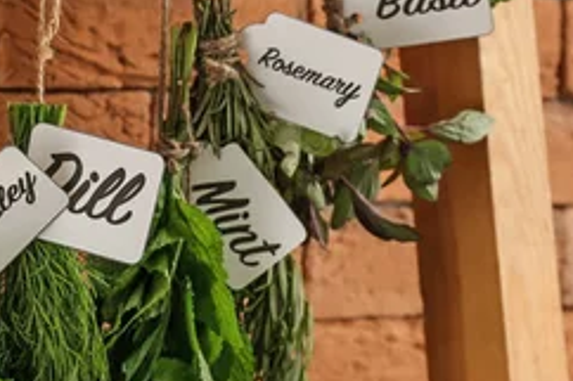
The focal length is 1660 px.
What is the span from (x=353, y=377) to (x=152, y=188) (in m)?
0.45

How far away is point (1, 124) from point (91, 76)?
0.27ft

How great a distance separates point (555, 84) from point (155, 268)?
1.98 ft

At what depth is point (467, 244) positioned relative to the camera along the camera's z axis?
1156 millimetres

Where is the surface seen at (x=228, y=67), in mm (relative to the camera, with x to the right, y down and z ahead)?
(-37, -78, 1054)

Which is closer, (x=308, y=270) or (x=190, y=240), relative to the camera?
(x=190, y=240)

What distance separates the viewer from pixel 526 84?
1157 millimetres

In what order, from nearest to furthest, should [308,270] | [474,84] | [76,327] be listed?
[76,327]
[474,84]
[308,270]

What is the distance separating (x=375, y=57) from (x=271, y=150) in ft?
0.29

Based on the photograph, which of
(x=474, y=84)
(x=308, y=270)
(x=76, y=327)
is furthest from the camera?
(x=308, y=270)

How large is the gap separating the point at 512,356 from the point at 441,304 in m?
0.08

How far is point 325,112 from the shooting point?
107cm

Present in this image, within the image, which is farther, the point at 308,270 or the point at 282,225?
the point at 308,270

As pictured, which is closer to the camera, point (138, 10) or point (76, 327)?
point (76, 327)

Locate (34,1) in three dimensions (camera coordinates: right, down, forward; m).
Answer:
(-0.19, -0.14, 1.26)

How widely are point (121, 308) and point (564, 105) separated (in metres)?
0.62

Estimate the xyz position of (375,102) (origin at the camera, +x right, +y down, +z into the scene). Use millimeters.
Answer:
(59, -58, 1106)

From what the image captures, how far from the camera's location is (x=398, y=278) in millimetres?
1411

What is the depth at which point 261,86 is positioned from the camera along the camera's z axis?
1062 mm

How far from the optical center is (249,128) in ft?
3.46

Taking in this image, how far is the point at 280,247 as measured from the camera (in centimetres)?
106

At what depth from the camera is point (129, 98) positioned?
1298 mm

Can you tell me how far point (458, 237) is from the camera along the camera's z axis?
1.16 m
